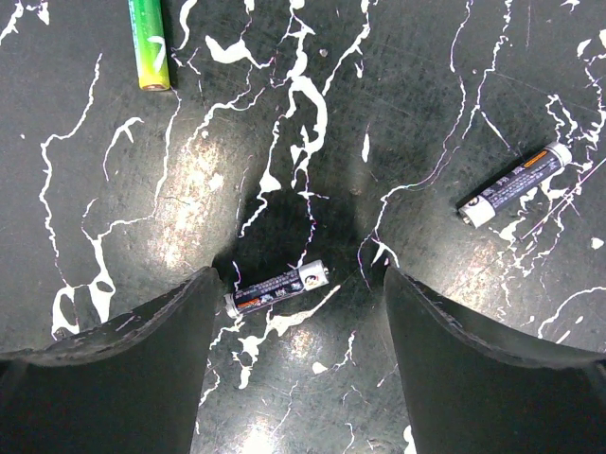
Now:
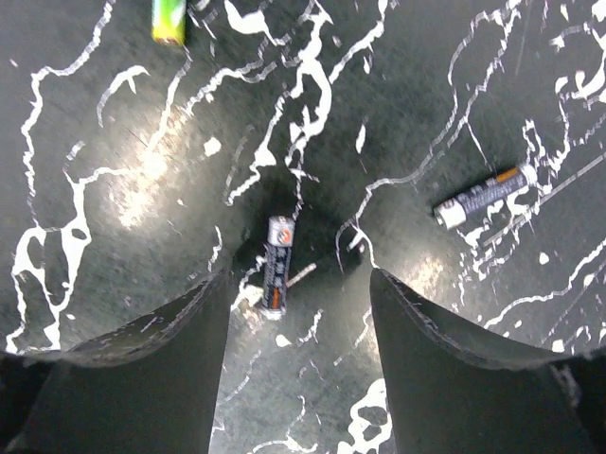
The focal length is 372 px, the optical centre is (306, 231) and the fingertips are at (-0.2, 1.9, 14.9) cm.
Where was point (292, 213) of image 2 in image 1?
[306, 235]
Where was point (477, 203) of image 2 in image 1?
[505, 195]
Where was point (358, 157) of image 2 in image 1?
[366, 167]
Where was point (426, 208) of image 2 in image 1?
[450, 209]
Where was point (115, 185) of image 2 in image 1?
[129, 235]
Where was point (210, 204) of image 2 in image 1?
[223, 239]
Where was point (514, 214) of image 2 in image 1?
[552, 198]
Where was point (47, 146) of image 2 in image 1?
[63, 207]
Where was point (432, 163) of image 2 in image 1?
[447, 159]
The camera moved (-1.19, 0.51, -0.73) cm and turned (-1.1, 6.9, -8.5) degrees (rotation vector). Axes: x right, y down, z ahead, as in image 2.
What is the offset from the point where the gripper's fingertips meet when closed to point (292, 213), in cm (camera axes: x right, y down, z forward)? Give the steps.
In image 1: (306, 235)
Lens distortion: small
Corrected for the turn = (306, 235) rotated by (1.1, -6.9, 8.5) degrees = (261, 224)
Parallax in x = 261 - 292 = -31 px
Pixels from centre = 261 - 306 = -45 px
Depth = (focal length × move right - pixels from centre × move ahead) / parallax = (372 × (-1.19) - (-45) × (-0.73)) / (-31) = (-442.68 - 32.85) / (-31) = -475.53 / (-31) = 15.3 cm
Right of the camera = (x - centre x) × depth / focal length = (292 - 306) × 15.3 / 372 = -0.6 cm
Down from the camera = (y - centre y) × depth / focal length = (213 - 231) × 15.3 / 372 = -0.7 cm
From the fingertips = (right, down, depth) - fingertips = (-0.6, -0.7, 15.3) - (-0.2, 1.9, 14.9) = (-0.4, -2.6, 0.4) cm
If I closed now, would that point be between the fingertips? no
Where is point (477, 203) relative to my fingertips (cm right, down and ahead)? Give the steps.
In image 1: (505, 195)
Lens distortion: small
Corrected for the turn = (505, 195) rotated by (1.1, -6.9, 8.5) degrees = (454, 215)
Parallax in x = 454 - 477 = -23 px
Pixels from centre = 454 - 306 = 148 px
Depth = (focal length × move right - pixels from centre × move ahead) / parallax = (372 × (-1.19) - 148 × (-0.73)) / (-23) = (-442.68 - (-108.04)) / (-23) = -334.64 / (-23) = 14.5 cm
Right of the camera = (x - centre x) × depth / focal length = (477 - 306) × 14.5 / 372 = 6.7 cm
Down from the camera = (y - centre y) × depth / focal length = (203 - 231) × 14.5 / 372 = -1.1 cm
From the fingertips = (right, down, depth) - fingertips = (6.7, -1.1, 14.5) - (-0.2, 1.9, 14.9) = (6.9, -3.0, -0.4) cm
If I closed now, would that point be between the fingertips? no
